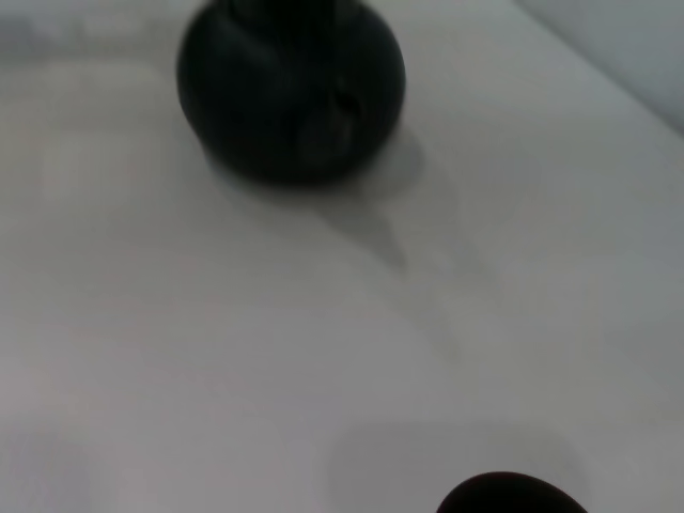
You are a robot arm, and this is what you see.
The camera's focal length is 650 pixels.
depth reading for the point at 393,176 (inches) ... 15.4
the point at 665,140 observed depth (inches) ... 17.7
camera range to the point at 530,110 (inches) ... 18.3
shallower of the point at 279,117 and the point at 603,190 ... point at 279,117
